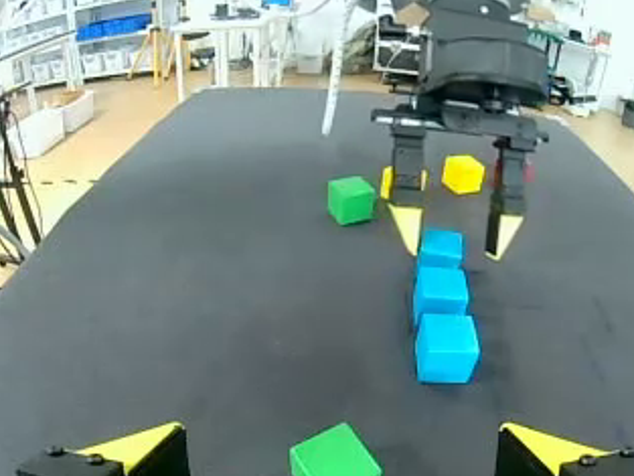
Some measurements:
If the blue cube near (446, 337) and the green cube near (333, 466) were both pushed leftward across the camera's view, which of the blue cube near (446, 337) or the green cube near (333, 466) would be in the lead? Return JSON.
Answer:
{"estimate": "the green cube"}
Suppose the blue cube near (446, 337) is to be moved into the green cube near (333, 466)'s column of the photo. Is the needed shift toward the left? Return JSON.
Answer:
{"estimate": "yes"}
